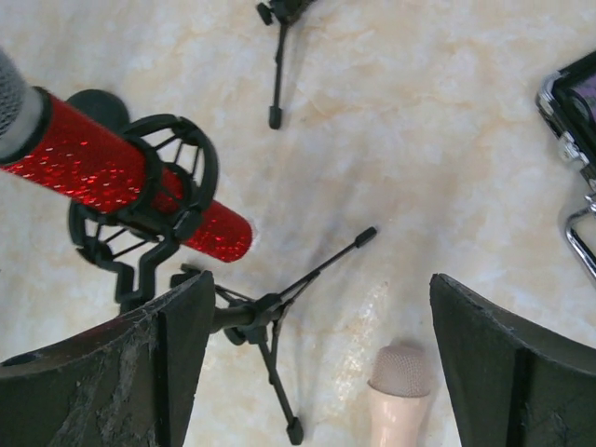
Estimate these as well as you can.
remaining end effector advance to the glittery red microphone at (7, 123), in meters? 0.045 m.
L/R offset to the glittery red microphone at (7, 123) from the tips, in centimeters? 11.7 cm left.
